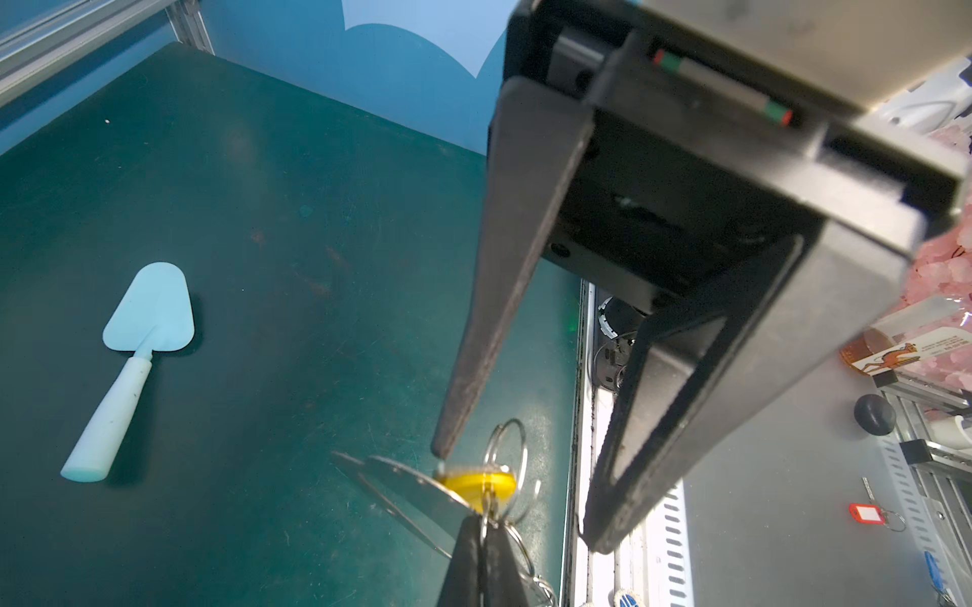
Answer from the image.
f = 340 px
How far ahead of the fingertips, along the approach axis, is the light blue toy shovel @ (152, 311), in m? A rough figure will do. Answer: 0.26 meters along the approach axis.
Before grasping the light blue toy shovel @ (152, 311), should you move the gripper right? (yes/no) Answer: no
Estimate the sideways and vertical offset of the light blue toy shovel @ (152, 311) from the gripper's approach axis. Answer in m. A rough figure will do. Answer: It's 0.32 meters left and 0.04 meters down in the gripper's frame.
